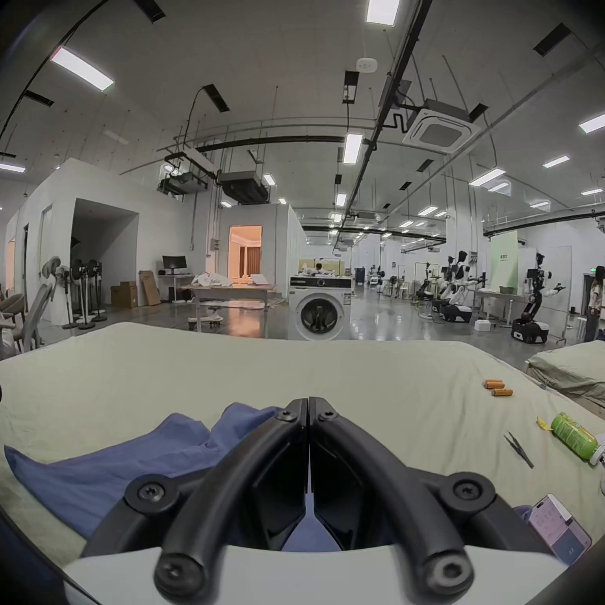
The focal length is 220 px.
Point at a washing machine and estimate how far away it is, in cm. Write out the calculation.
Pixel: (320, 301)
Edge pixels: (289, 307), (350, 309)
Size in the image = sqrt((350 - 289)^2 + (309 - 307)^2) = 61 px
Physical size ≈ 57.8 cm
Depth = focal length * physical size / size in the image = 220 * 57.8 / 61 = 208.5 cm
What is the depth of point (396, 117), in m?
3.207
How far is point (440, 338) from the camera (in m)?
3.114
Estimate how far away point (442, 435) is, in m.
0.365
